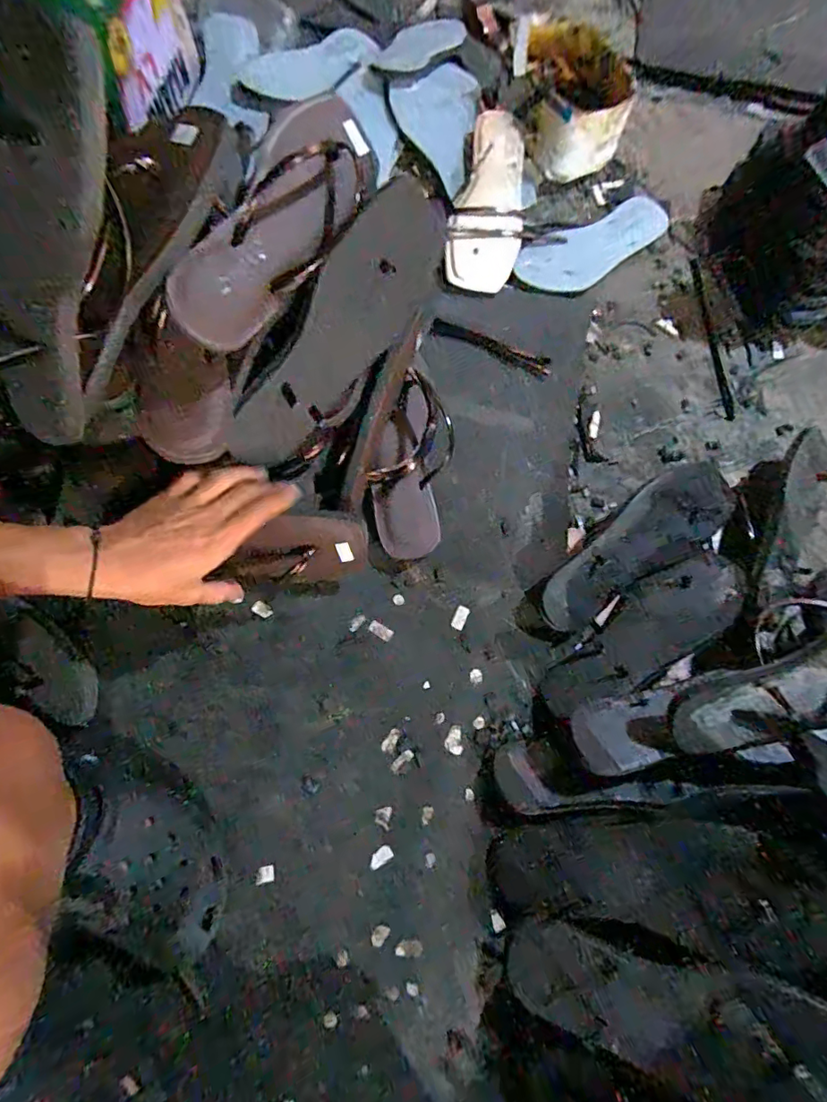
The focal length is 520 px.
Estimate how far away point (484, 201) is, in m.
0.659
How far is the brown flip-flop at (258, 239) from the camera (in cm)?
39.0
